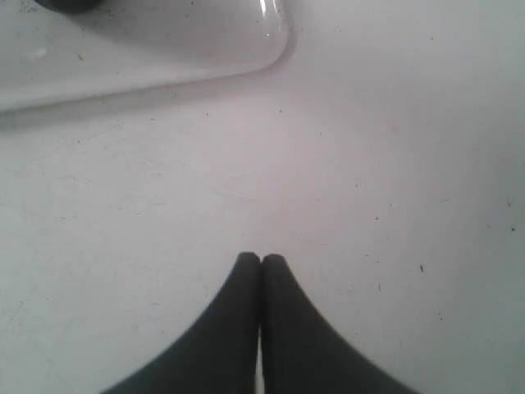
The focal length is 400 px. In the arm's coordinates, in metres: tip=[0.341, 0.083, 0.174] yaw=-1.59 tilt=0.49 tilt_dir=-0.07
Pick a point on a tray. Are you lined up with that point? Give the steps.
Tray: at (164, 49)
Where the gripper would land: (248, 255)
Offset right in the image ≈ -0.067 m
Offset up in the image ≈ 0.155 m
Image right, in the arm's axes = (cos(yaw), sin(yaw)) = (cos(-1.59), sin(-1.59)) = (-0.019, -1.000)
Image up, in the arm's axes = (-sin(yaw), cos(yaw)) = (1.000, -0.019)
Move = offset right × image right + offset up × image up = -0.067 × (-0.019, -1.000) + 0.155 × (1.000, -0.019) = (0.156, 0.064) m
Target = tip + move = (0.341, 0.083) + (0.156, 0.064) = (0.497, 0.147) m
Distance to move = √(0.156² + 0.064²) = 0.169 m
Lined up (within 0.02 m)? 0.169 ≥ 0.02, so no
